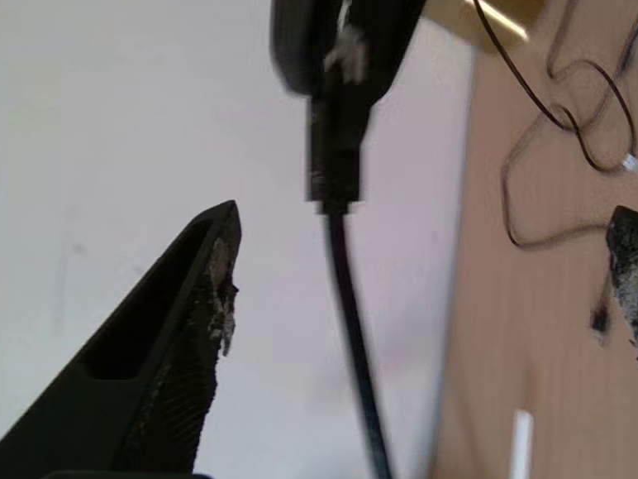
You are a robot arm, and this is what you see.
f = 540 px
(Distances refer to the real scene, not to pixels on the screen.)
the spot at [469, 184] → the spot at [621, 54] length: 0.216 m
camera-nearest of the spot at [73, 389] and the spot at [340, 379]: the spot at [73, 389]
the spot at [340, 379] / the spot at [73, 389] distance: 0.479 m
